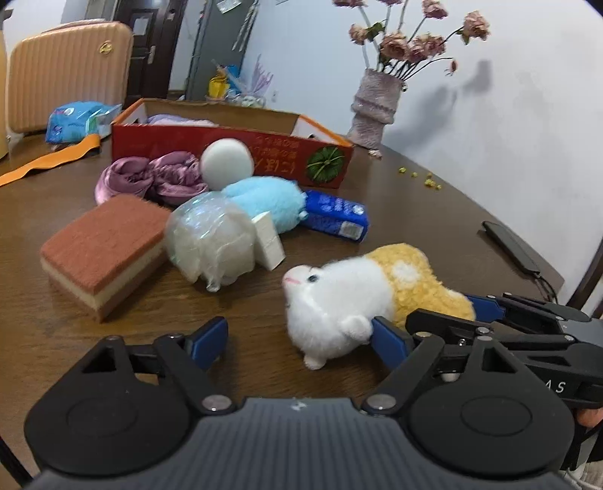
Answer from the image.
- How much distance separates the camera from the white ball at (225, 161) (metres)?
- The white ball at (225, 161) sits about 0.295 m away.
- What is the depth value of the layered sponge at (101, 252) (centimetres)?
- I'd say 14.8 cm.
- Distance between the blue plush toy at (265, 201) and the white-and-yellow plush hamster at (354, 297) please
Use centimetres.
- Straight line: 14.3 cm.
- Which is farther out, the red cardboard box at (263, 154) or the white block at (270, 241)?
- The red cardboard box, by depth.
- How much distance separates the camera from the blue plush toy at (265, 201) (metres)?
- The camera is 0.263 m from the blue plush toy at (265, 201).
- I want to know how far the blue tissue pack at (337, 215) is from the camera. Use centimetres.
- It's roughly 28.9 cm from the lens.
